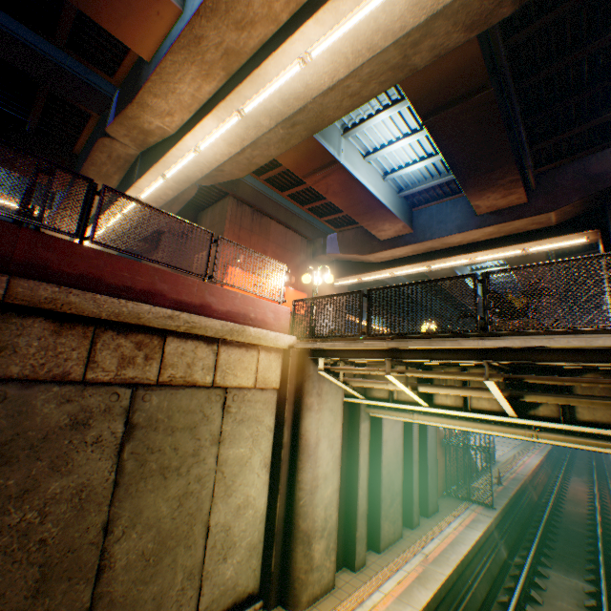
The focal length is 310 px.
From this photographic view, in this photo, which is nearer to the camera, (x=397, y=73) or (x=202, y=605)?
(x=202, y=605)

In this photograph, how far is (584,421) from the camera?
587cm

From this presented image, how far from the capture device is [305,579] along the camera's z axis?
7168 mm

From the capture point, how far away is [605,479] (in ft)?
86.2

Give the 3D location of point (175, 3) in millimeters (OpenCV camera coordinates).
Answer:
(-3218, -7460, 7543)

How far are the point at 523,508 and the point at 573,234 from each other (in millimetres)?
14880

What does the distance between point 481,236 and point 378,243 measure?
560 cm

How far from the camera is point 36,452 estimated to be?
4531 mm

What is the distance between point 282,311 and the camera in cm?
881

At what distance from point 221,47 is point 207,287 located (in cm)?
608

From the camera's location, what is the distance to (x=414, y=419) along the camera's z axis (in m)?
8.68

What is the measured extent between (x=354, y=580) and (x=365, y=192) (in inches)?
562

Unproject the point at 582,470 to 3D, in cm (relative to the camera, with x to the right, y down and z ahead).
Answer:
(2569, 1525, 2830)

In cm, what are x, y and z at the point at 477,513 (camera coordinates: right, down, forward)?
(754, 909, 1337)

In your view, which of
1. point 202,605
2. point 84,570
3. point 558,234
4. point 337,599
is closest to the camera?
point 84,570

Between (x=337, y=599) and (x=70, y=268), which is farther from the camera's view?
(x=337, y=599)

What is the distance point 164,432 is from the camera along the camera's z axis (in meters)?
5.90

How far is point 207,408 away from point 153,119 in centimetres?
947

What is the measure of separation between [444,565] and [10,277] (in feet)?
42.1

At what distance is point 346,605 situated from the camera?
7246mm

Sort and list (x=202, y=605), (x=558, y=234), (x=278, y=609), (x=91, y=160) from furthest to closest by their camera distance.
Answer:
(x=558, y=234), (x=91, y=160), (x=278, y=609), (x=202, y=605)

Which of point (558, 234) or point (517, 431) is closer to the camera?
point (517, 431)

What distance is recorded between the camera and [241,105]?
8531 mm
